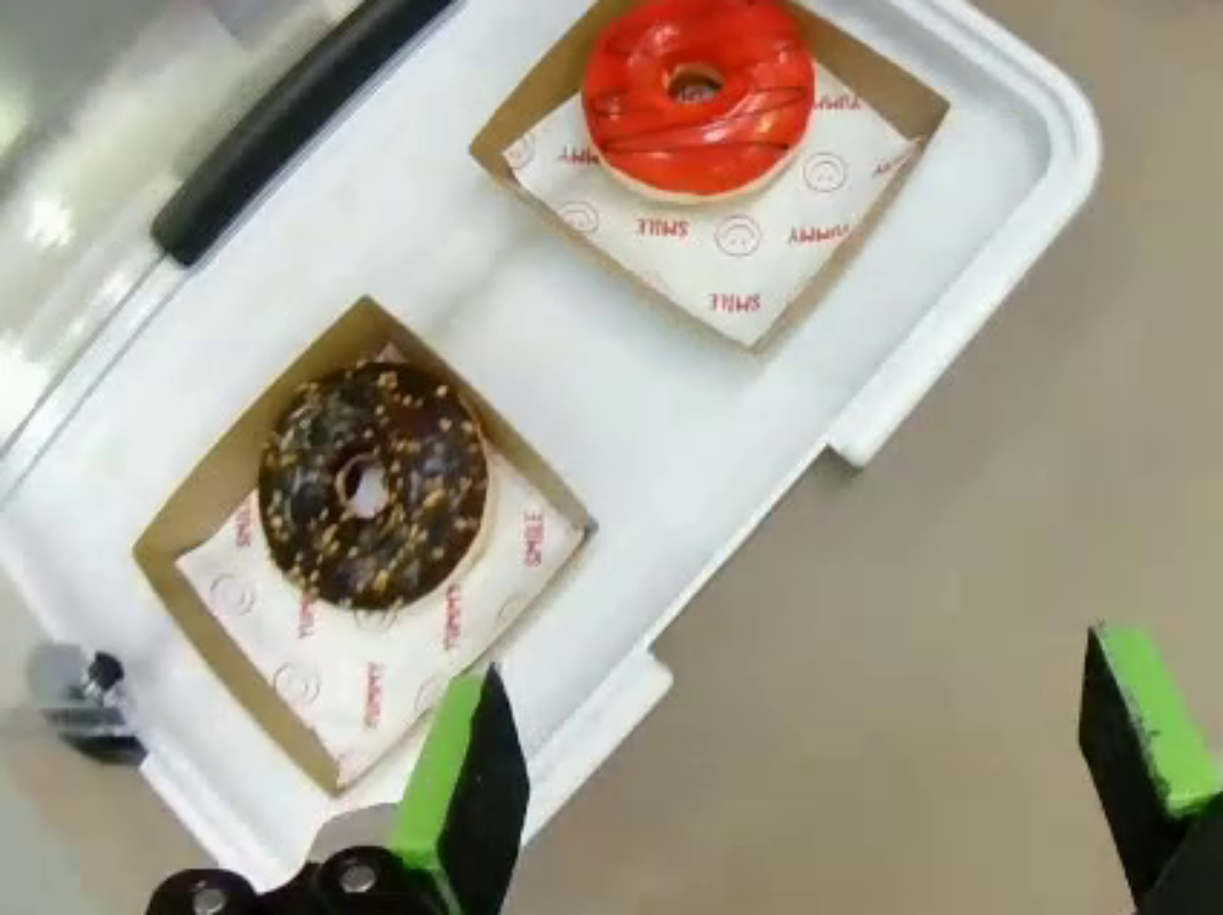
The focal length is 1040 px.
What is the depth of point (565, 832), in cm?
35.5
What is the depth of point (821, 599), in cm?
38.0
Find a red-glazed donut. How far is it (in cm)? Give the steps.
Position in the image: (697, 96)
Edge pixels: (582, 93), (812, 93)
Span in the image = 812 - 582 = 230 px
Actual span ≈ 8.9 cm
Distance = focal length * actual span / span in the image = 1040 * 8.9 / 230 = 40.2 cm
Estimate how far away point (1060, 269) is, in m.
0.414
